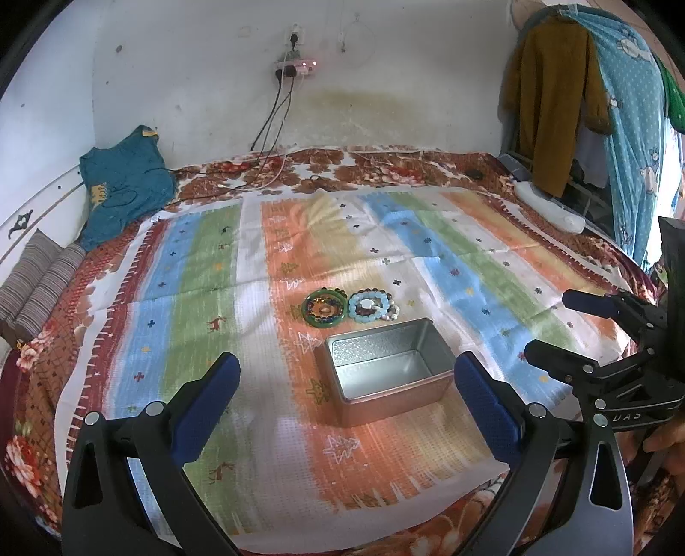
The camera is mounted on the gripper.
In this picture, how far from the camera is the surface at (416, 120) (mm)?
~1057 mm
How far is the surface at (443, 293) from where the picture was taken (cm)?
~48.0 cm
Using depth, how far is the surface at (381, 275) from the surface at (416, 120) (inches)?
~38.4 in
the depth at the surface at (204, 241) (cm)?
~56.8 cm
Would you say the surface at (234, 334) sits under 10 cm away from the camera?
No
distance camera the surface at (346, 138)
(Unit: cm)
~105.8 cm
